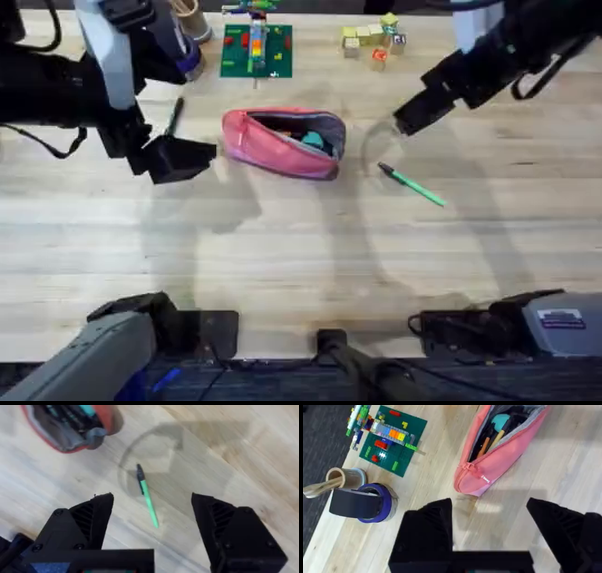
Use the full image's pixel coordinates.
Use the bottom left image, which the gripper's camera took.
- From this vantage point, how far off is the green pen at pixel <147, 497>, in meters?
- The green pen at pixel <147, 497> sits about 0.353 m away.
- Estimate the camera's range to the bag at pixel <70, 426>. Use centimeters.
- It's roughly 29.0 cm from the lens.
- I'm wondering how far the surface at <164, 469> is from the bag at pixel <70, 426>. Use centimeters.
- About 18.5 cm.
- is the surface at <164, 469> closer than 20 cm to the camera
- no
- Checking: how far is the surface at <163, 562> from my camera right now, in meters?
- Maybe 0.409 m.
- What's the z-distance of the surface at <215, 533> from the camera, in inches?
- I'd estimate 4.9 in.
